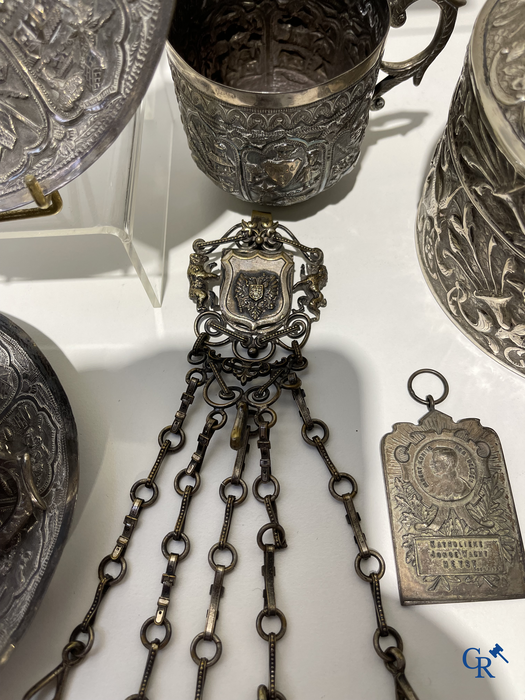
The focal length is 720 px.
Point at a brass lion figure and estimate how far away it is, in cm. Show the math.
Position in the image: (200, 280)
Edge pixels: (198, 253), (203, 310)
Span in the image = √((203 - 198)² + (310 - 253)²) = 57 px
True span ≈ 2.0 cm
Depth = focal length · true span / span in the image = 720 · 2.0 / 57 = 25.3 cm
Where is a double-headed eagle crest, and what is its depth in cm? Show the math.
Position in the image: (256, 293)
Edge pixels: (237, 305), (278, 278)
Span in the image = √((278 - 237)² + (305 - 278)²) = 49 px
True span ≈ 1.7 cm
Depth = focal length · true span / span in the image = 720 · 1.7 / 49 = 25.0 cm
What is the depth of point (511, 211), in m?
0.203
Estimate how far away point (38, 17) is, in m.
0.204
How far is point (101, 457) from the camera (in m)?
0.233
